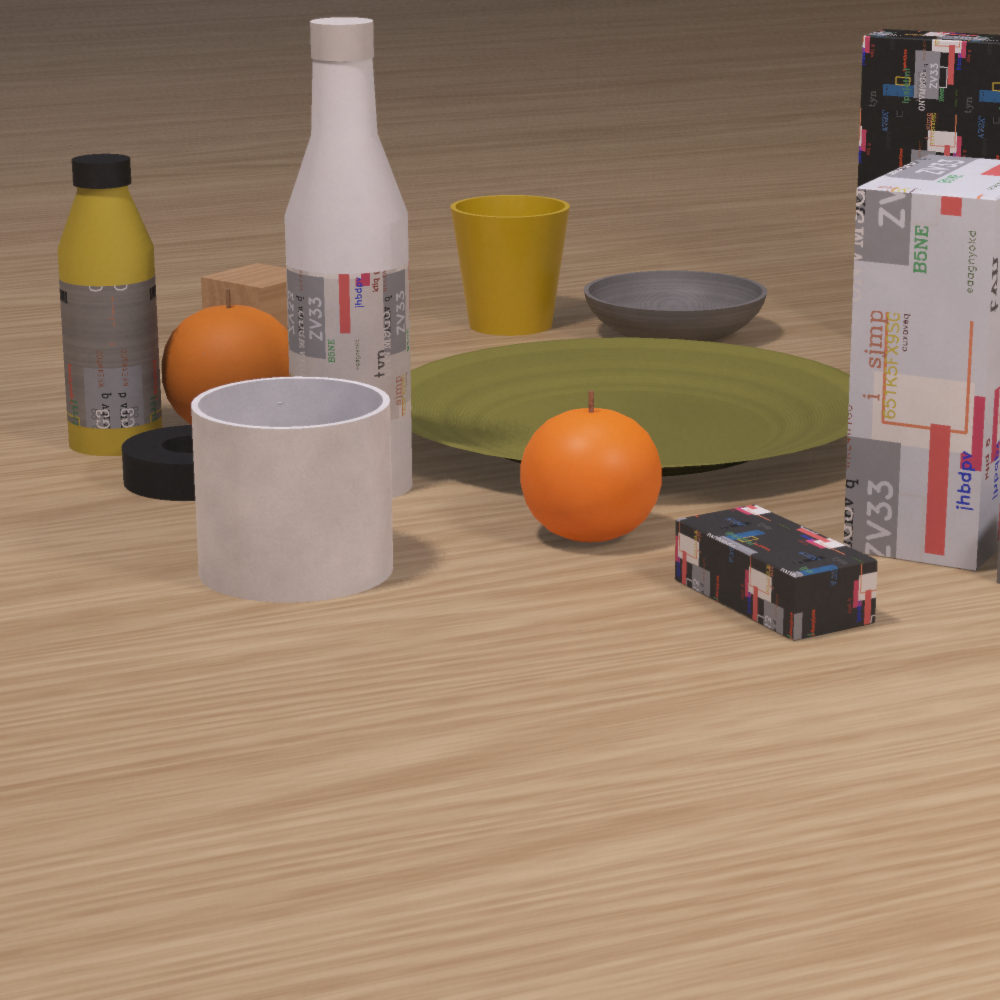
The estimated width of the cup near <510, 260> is 6.2 centimeters.
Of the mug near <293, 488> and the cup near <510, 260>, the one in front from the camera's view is the mug.
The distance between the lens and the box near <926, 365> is 112.2 centimeters.
